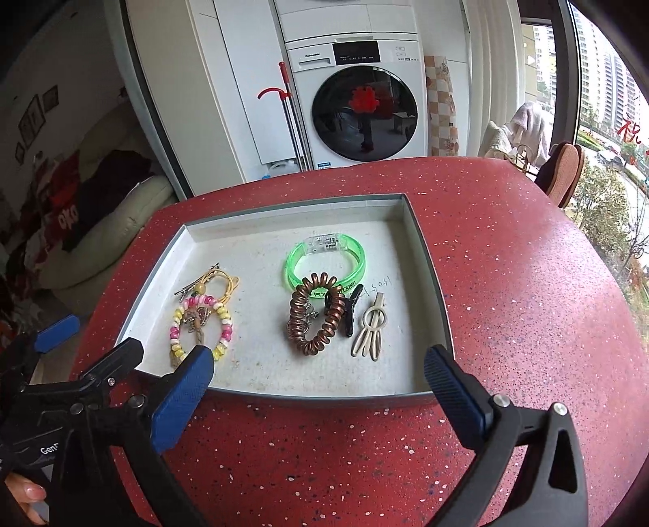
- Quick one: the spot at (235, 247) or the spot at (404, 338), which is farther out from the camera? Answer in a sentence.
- Of the pair the spot at (404, 338) and the spot at (235, 247), the one farther out is the spot at (235, 247).
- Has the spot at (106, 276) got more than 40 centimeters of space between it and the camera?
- Yep
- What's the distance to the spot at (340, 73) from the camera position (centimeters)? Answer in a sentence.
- The spot at (340, 73) has a depth from the camera of 81.6 centimeters.
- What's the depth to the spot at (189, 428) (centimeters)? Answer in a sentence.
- Looking through the camera, the spot at (189, 428) is about 15.8 centimeters away.
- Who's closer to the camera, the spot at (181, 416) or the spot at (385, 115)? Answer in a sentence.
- In the depth comparison of the spot at (181, 416) and the spot at (385, 115), the closer one is the spot at (181, 416).
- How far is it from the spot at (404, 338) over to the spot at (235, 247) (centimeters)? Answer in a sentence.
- The distance of the spot at (404, 338) from the spot at (235, 247) is about 22.3 centimeters.
